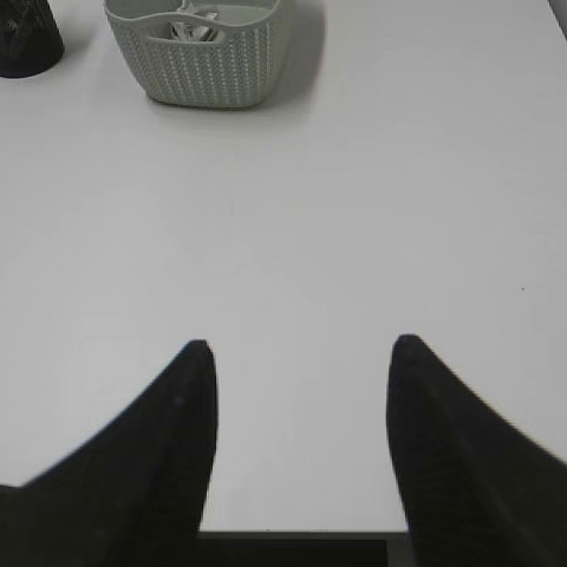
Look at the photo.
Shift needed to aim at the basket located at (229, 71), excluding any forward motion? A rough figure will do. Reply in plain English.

Translate 0.06 m to the left and 0.02 m up.

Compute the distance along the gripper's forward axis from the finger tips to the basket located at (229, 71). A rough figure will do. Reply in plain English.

About 0.41 m, forward only.

